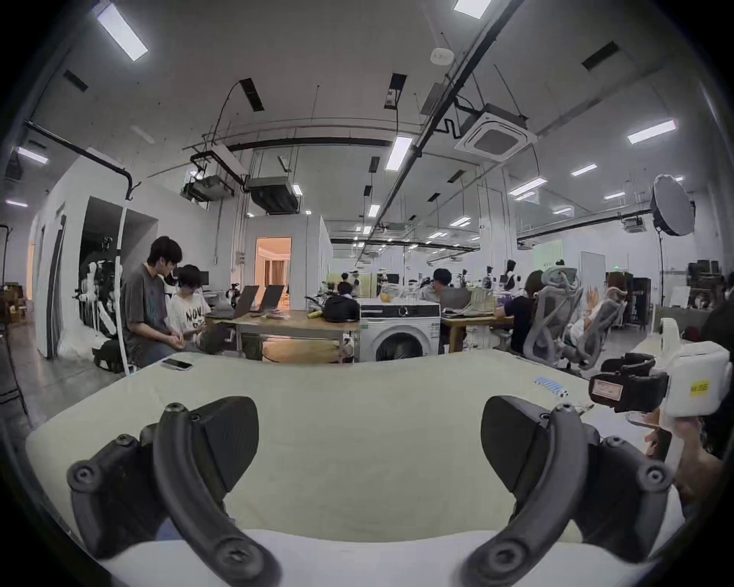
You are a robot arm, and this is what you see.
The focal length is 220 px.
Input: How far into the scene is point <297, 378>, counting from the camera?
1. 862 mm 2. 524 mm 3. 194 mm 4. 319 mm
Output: 1
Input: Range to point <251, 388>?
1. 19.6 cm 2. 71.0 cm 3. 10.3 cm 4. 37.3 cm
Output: 2
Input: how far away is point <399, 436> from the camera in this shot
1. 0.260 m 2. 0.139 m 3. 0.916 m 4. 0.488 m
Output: 4
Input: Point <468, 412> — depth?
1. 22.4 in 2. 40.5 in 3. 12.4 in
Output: 1
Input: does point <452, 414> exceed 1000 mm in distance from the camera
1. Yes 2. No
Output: 2
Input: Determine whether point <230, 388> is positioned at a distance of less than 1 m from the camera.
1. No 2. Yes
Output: 2
